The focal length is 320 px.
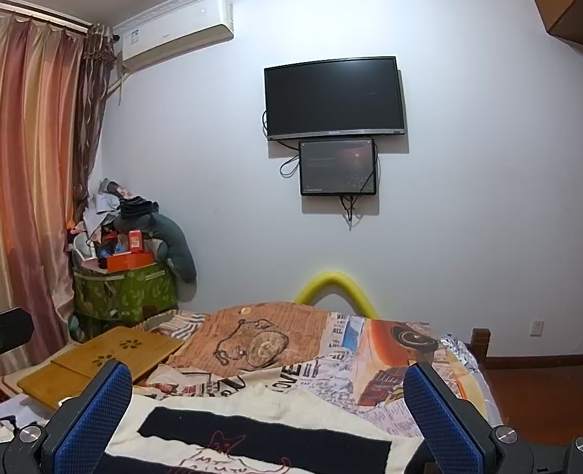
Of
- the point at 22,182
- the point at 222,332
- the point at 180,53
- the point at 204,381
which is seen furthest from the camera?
the point at 180,53

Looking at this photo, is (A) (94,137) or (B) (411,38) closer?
(B) (411,38)

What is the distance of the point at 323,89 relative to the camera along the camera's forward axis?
1600 mm

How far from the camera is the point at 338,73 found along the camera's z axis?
1.570m

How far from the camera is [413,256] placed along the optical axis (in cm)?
162.8

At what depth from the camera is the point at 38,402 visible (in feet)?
2.099

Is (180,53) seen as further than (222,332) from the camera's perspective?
Yes

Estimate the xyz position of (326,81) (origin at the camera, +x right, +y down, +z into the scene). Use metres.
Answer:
(0.195, -0.830, 1.591)

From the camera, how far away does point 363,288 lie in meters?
1.713

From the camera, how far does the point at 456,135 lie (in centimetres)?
150.3

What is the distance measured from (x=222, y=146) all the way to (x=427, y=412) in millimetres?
1916

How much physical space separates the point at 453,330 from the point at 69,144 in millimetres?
2676

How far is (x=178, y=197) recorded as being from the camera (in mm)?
1969

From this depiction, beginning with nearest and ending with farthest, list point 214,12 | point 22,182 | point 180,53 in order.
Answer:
point 22,182, point 214,12, point 180,53

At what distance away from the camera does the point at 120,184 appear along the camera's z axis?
82.50 inches

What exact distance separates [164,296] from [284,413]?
155.7cm

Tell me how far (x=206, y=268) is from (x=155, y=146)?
0.897 m

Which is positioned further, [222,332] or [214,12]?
[214,12]

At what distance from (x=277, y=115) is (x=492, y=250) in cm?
135.9

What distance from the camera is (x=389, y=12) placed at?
150.4 cm

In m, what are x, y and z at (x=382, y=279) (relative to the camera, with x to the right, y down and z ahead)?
(0.488, 0.216, 1.682)

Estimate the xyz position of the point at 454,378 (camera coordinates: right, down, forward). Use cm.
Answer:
(36.1, 29.1, 59.0)

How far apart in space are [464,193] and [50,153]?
246.6 centimetres
